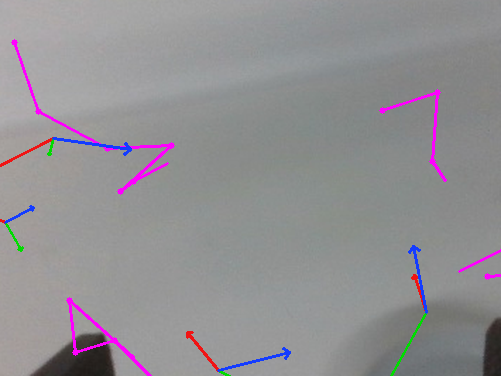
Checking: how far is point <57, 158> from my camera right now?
Approx. 21.1 inches
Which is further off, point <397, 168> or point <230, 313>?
Point <397, 168>
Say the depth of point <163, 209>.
Approx. 20.2 inches
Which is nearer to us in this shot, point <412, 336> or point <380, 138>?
Point <412, 336>
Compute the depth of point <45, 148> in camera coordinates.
Approx. 21.2 inches
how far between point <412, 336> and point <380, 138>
Approx. 7.9 inches
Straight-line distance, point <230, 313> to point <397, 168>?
Approx. 8.2 inches
